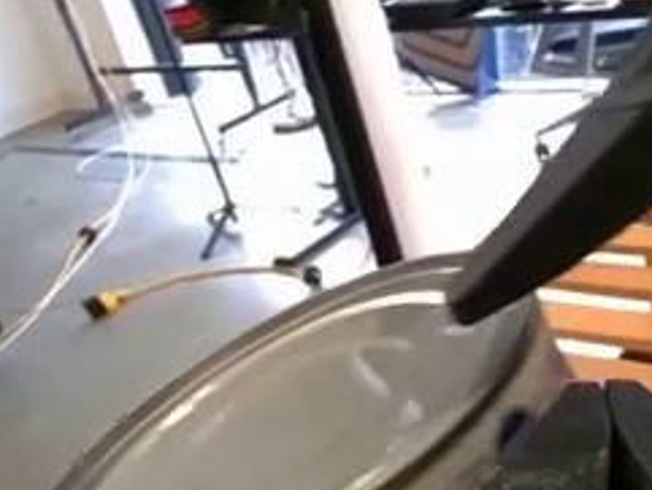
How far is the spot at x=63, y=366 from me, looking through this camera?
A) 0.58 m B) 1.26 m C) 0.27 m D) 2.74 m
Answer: D
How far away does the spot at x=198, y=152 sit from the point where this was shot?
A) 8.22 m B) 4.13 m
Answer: B
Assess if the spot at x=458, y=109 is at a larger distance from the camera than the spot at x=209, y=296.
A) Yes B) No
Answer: A
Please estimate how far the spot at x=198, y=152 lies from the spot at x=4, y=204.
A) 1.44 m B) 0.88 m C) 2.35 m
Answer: B
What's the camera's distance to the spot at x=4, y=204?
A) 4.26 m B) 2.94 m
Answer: A
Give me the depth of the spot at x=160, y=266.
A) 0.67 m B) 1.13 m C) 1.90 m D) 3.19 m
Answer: D
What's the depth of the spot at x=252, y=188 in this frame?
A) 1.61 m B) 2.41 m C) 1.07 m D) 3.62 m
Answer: D
